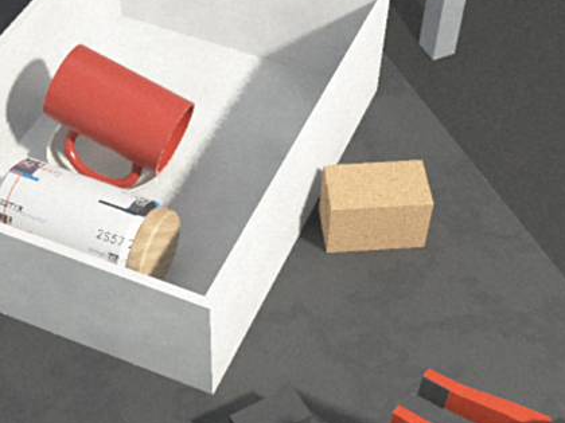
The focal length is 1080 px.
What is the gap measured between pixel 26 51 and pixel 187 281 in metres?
0.269

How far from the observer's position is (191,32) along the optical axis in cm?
115.7

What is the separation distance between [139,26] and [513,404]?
24.76 inches

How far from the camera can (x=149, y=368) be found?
88.7 centimetres

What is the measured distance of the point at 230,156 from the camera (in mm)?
1048

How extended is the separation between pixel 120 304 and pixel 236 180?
9.25 inches

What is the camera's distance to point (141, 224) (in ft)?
2.901

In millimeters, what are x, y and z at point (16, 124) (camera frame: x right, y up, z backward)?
(-255, 84, -1035)

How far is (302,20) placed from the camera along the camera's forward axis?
1.085 metres

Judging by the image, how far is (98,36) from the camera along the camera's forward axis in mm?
1144

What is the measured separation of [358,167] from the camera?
965 mm

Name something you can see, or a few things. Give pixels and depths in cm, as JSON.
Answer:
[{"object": "box", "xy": [374, 206], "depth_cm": 93.5}, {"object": "mug", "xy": [116, 113], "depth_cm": 94.1}, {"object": "jar", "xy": [88, 216], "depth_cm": 88.7}]

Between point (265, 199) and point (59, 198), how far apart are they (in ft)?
0.580

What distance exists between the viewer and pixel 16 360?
89.0 cm

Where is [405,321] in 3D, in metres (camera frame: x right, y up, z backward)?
(0.106, -0.095, -0.930)
